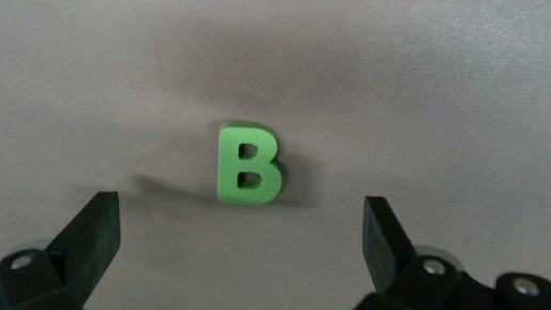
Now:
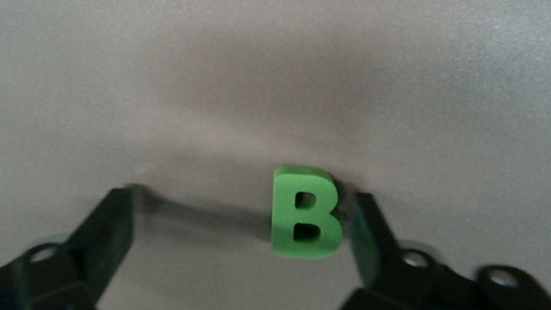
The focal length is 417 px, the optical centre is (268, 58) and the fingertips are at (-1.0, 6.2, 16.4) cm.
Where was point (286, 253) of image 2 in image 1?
[231, 200]
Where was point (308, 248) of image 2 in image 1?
[250, 194]
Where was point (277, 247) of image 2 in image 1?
[222, 194]
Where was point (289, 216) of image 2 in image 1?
[233, 165]
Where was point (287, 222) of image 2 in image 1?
[232, 171]
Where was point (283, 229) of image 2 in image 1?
[228, 177]
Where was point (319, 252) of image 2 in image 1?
[261, 198]
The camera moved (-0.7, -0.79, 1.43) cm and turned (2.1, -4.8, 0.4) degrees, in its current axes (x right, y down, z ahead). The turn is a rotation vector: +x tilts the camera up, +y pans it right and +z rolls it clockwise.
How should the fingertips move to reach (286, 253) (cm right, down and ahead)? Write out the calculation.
Same point in image 1: (231, 200)
Lens distortion: small
Corrected for the turn = (231, 200) rotated by (-2.1, 4.8, -0.4) degrees = (267, 217)
Shift in y = 217 − 253 = -36 px
Pixels from centre = 217 − 58 = 159 px
Depth = (focal length × move down − pixels from centre × move ahead) / shift = (417 × (-0.79) − 159 × 1.43) / (-36) = (-329.43 − 227.37) / (-36) = -556.8 / (-36) = 15.5 cm
Right of the camera = (x − centre x) × depth / focal length = (286 − 268) × 15.5 / 417 = 0.7 cm
Down from the camera = (y − centre y) × depth / focal length = (253 − 58) × 15.5 / 417 = 7.2 cm
From the fingertips = (right, down, depth) − fingertips = (0.7, 7.2, 15.5) − (-1.0, 6.2, 16.4) = (1.7, 1.0, -0.9) cm
Would closing now pinch that exact spot? yes
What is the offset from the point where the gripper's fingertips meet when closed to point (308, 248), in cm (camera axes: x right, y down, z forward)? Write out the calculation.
Same point in image 1: (250, 194)
Lens distortion: small
Corrected for the turn = (250, 194) rotated by (-2.1, 4.8, -0.4) degrees = (286, 211)
Shift in y = 211 − 248 = -37 px
Pixels from centre = 211 − 58 = 153 px
Depth = (focal length × move down − pixels from centre × move ahead) / shift = (417 × (-0.79) − 153 × 1.43) / (-37) = (-329.43 − 218.79) / (-37) = -548.22 / (-37) = 14.8 cm
Right of the camera = (x − centre x) × depth / focal length = (308 − 268) × 14.8 / 417 = 1.4 cm
Down from the camera = (y − centre y) × depth / focal length = (248 − 58) × 14.8 / 417 = 6.7 cm
From the fingertips = (right, down, depth) − fingertips = (1.4, 6.7, 14.8) − (-1.0, 6.2, 16.4) = (2.4, 0.5, -1.6) cm
Would closing now pinch that exact spot? maybe
